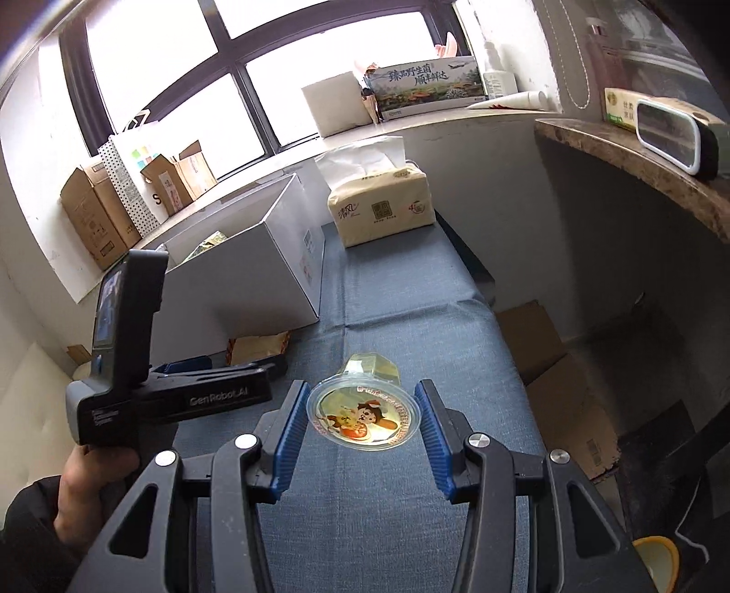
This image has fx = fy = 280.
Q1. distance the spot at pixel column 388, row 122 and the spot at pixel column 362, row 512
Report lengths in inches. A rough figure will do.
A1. 28 in

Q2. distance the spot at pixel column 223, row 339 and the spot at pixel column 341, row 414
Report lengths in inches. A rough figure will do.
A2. 10 in

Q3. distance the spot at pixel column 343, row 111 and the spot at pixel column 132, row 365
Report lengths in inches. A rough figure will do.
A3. 32 in

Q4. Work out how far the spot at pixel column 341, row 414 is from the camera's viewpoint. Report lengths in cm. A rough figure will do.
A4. 11 cm

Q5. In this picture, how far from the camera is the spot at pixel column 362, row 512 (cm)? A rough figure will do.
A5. 14 cm

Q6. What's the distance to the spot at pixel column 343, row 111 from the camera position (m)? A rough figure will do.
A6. 0.64 m

